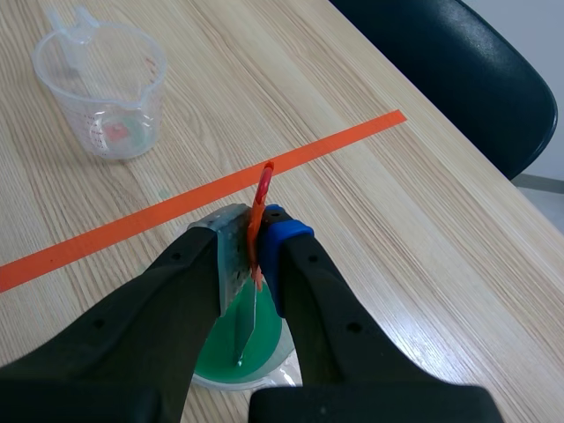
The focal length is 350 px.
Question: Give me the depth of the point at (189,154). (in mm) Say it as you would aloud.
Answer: three hundred forty-one millimetres

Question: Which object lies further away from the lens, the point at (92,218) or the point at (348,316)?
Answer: the point at (92,218)

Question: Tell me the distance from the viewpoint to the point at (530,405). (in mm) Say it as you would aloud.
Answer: two hundred ninety-four millimetres

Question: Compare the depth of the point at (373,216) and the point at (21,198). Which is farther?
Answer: the point at (373,216)

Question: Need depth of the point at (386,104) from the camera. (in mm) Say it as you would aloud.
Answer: four hundred fifty millimetres

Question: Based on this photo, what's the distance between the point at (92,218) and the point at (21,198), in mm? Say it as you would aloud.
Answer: fifty-nine millimetres

